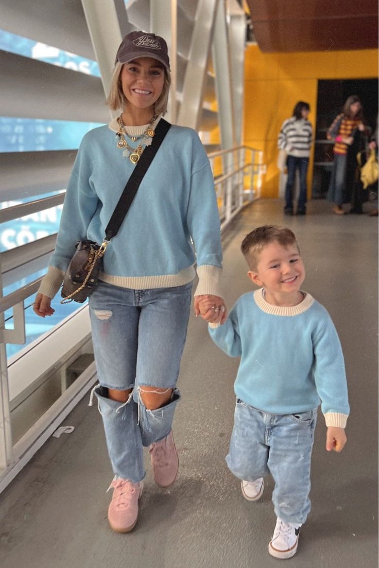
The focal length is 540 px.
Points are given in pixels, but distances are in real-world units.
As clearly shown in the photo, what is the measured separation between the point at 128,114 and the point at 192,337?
1.40 m

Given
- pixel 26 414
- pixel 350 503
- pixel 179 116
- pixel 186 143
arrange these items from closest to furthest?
1. pixel 186 143
2. pixel 350 503
3. pixel 26 414
4. pixel 179 116

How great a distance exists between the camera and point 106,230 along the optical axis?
1241mm

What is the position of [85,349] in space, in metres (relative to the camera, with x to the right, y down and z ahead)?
(-0.41, 0.26, 2.18)

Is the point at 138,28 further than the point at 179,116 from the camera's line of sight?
No

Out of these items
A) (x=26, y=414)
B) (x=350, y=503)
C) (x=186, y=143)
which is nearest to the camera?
(x=186, y=143)

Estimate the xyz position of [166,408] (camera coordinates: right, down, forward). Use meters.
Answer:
(-0.06, 0.32, 1.40)

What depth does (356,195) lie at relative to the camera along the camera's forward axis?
1.95 m

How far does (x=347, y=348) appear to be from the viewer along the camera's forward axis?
243cm

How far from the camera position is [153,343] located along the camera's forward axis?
4.29 feet

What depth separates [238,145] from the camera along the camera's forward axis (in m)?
2.00

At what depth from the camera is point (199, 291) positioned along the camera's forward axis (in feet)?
3.93

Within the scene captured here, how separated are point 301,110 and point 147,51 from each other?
26.9 inches

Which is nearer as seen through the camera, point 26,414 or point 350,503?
point 350,503

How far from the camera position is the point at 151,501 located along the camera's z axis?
1516mm

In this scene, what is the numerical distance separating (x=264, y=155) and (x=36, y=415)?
1191 mm

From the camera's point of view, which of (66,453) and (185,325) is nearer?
(185,325)

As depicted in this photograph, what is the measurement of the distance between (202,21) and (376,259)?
1.33 m

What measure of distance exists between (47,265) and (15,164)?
346 millimetres

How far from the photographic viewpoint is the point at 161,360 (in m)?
1.32

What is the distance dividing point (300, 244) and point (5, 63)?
3.56 ft

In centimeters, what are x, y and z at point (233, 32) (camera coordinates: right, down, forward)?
(20, -118, 255)

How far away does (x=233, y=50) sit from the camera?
2285 millimetres
